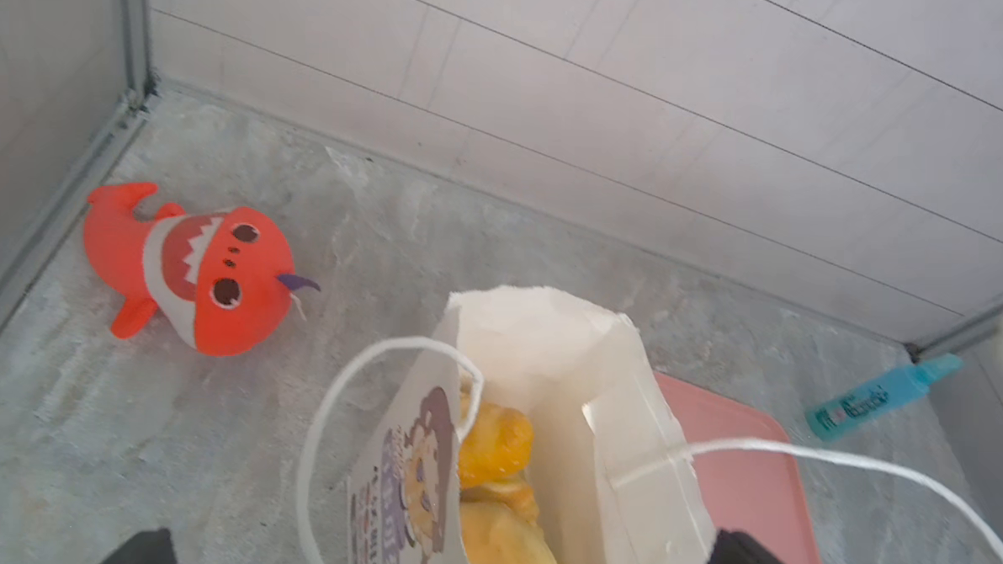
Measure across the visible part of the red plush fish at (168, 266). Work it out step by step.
Physical size ~ 18.0 cm
Edges: (85, 250), (293, 291)
Size in the image = sqrt((293 - 85)**2 + (291 - 250)**2) = 212 px
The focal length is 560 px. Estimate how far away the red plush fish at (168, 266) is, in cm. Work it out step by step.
Depth = focal length * physical size / size in the image = 560 * 18.0 / 212 = 47.5 cm
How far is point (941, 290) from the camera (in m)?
0.800
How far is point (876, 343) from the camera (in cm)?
84.6
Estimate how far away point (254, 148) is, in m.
0.651
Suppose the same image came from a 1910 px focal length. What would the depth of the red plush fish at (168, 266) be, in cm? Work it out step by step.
Depth = focal length * physical size / size in the image = 1910 * 18.0 / 212 = 162.2 cm
